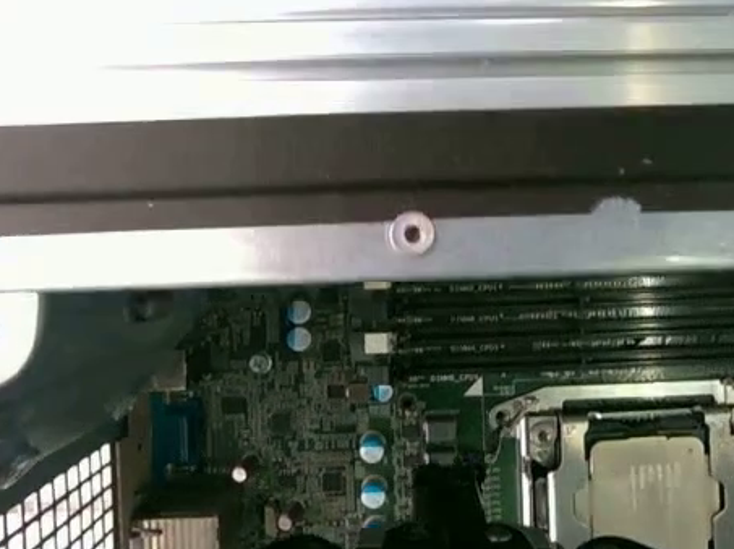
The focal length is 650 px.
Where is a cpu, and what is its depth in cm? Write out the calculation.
Position in the image: (650, 491)
Edges: (590, 499), (720, 499)
Size in the image = 720 - 590 = 130 px
True size ≈ 4.4 cm
Depth = focal length × true size / size in the image = 650 × 4.4 / 130 = 22.0 cm
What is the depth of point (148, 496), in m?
0.200
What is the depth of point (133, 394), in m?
0.152
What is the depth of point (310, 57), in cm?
24.1
